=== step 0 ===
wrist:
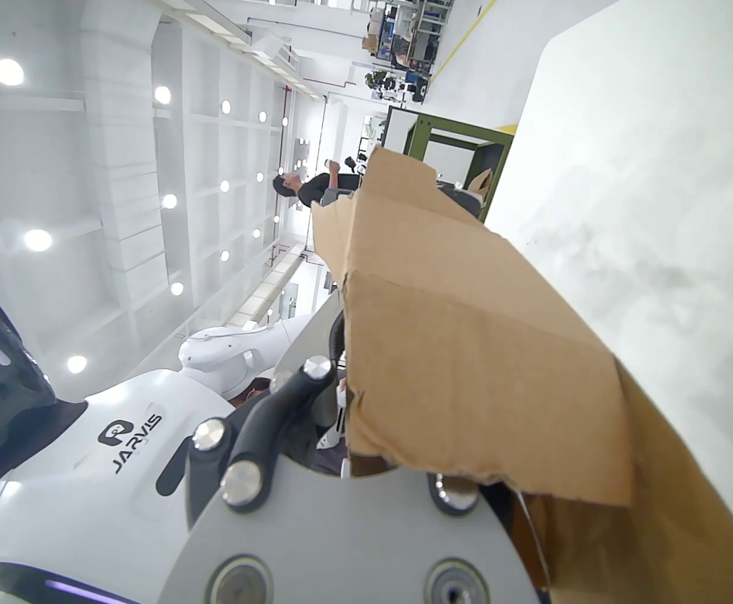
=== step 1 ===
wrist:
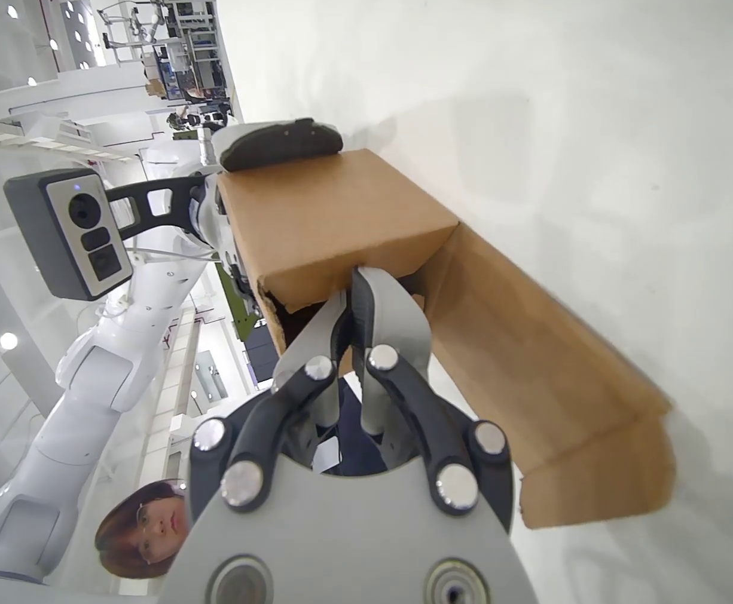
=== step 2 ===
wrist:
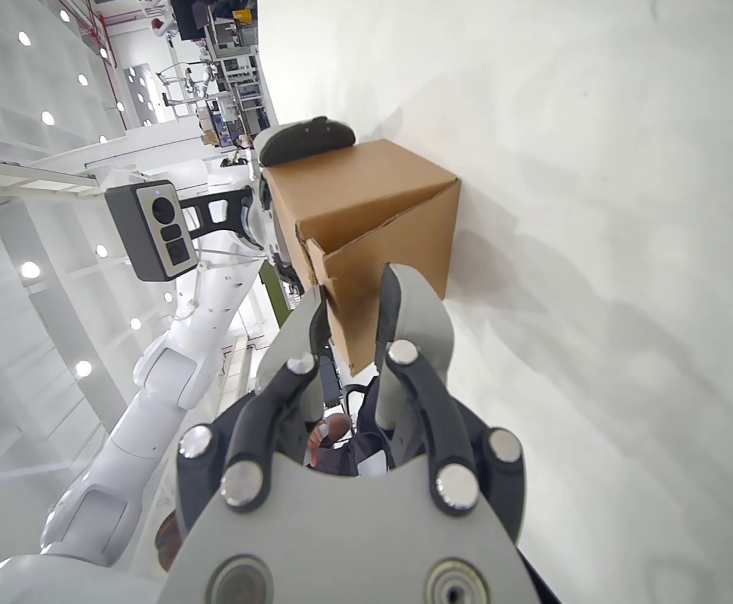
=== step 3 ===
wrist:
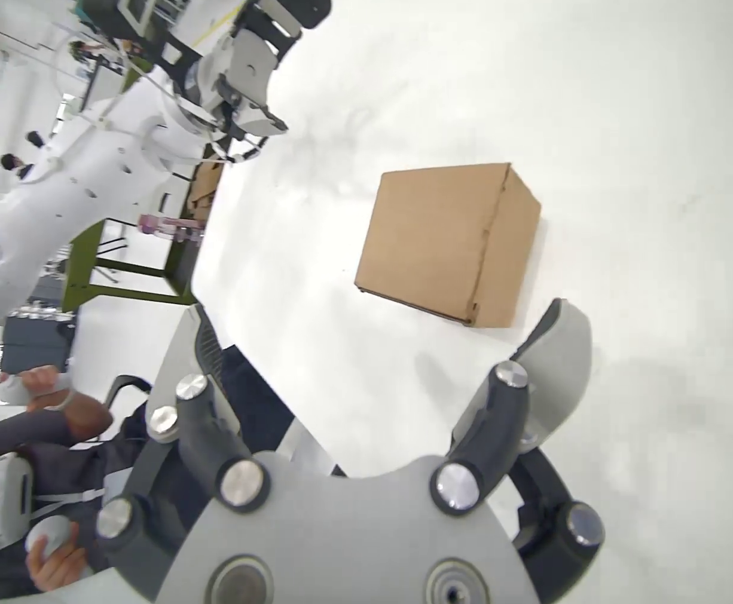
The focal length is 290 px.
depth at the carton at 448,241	6.0 in
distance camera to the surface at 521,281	7.3 in
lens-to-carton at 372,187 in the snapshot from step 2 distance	4.9 in
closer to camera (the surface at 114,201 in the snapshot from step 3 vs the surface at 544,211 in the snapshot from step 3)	The surface at 544,211 in the snapshot from step 3
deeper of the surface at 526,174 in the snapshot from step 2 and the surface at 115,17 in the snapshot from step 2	The surface at 115,17 in the snapshot from step 2
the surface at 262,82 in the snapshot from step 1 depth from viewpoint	11.8 in
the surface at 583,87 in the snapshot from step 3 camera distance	7.1 in
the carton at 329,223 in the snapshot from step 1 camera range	4.3 in
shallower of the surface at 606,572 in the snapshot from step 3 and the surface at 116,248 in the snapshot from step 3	The surface at 606,572 in the snapshot from step 3
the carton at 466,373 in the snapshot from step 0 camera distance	2.8 in
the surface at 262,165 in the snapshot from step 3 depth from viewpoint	17.9 in
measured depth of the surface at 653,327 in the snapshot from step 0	9.9 in
